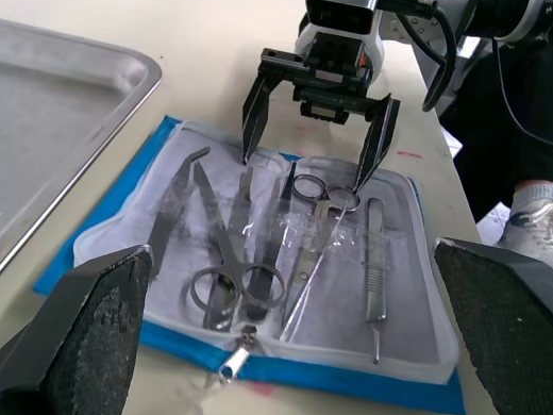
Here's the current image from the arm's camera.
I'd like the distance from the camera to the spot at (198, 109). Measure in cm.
31.8
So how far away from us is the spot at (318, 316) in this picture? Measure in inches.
7.6
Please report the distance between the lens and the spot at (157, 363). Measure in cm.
16.4
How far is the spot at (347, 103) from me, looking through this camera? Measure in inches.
12.0
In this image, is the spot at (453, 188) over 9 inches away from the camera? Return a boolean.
true
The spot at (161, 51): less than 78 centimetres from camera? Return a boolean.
true
